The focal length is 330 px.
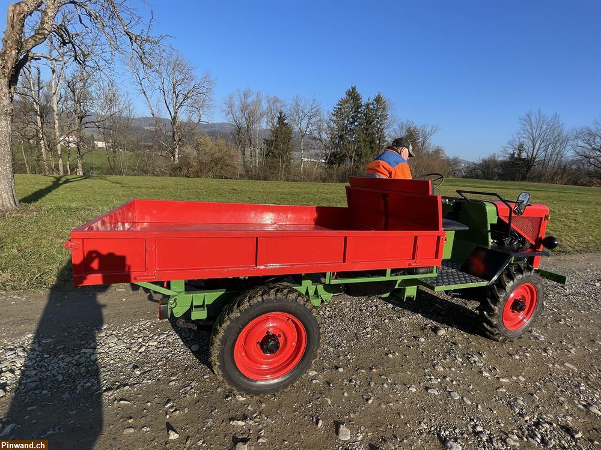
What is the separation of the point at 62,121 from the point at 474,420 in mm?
33240

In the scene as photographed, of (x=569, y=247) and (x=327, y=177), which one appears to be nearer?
(x=569, y=247)

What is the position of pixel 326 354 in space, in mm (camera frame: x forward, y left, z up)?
(3275, -261, -1297)

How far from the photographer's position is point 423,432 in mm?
2389

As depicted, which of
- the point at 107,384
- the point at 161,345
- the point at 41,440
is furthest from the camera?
the point at 161,345

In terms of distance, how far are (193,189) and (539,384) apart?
16.6 metres

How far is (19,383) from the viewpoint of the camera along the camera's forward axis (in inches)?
101

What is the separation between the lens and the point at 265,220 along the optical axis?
4.46 metres

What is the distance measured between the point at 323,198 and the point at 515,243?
12.4 meters

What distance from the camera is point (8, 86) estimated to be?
7078 millimetres

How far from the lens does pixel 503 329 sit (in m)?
3.61

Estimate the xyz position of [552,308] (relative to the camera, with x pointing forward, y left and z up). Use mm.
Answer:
(4738, -3626, -1200)

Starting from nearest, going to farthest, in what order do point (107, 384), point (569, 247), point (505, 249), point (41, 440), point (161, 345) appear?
point (41, 440) < point (107, 384) < point (161, 345) < point (505, 249) < point (569, 247)

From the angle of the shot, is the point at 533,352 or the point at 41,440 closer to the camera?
the point at 41,440

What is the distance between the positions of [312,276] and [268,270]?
1.92 ft

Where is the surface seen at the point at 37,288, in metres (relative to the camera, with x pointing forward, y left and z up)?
(4.23, 3.38, -0.82)

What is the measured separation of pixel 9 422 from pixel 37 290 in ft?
8.27

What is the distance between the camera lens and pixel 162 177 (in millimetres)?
24578

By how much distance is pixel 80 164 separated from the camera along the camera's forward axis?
2731cm

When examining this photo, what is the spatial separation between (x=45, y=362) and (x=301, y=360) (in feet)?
7.22

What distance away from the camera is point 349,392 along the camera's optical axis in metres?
2.74

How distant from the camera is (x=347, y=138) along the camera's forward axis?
1531 inches

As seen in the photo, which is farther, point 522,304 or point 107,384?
point 522,304
